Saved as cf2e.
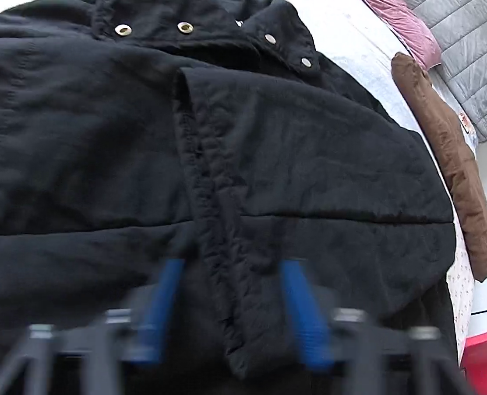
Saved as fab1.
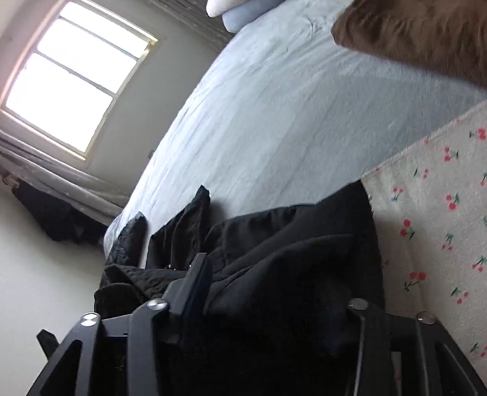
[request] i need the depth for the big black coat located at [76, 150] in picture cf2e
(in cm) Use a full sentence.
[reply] The distance from the camera to the big black coat located at [76, 150] in picture cf2e comes out to 9.8 cm.
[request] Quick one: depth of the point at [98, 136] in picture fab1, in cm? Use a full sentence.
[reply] From where the picture was taken, the point at [98, 136] in picture fab1 is about 199.2 cm away.
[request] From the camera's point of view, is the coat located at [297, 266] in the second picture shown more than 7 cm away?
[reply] Yes
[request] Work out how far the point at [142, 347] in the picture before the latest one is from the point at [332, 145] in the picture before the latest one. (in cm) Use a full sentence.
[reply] Taking depth into account, the point at [142, 347] in the picture before the latest one and the point at [332, 145] in the picture before the latest one are 14.6 cm apart.
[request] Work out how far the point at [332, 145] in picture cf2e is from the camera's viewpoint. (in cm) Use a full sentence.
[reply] Relative to the camera, the point at [332, 145] in picture cf2e sits at a depth of 15.8 cm.
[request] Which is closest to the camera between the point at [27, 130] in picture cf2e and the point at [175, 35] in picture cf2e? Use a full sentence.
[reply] The point at [27, 130] in picture cf2e and the point at [175, 35] in picture cf2e differ in depth, and the closer of them is the point at [27, 130] in picture cf2e.
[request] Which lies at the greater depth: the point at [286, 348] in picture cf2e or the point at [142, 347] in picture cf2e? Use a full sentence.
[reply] In terms of distance to the camera, between the point at [286, 348] in picture cf2e and the point at [142, 347] in picture cf2e the larger belongs to the point at [286, 348] in picture cf2e.
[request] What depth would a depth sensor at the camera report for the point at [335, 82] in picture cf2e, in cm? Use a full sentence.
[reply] The z-distance from the camera to the point at [335, 82] in picture cf2e is 26.8 cm.
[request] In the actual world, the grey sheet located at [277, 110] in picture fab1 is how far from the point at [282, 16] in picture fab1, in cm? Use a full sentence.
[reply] From the grey sheet located at [277, 110] in picture fab1 to the point at [282, 16] in picture fab1 it is 62.1 cm.
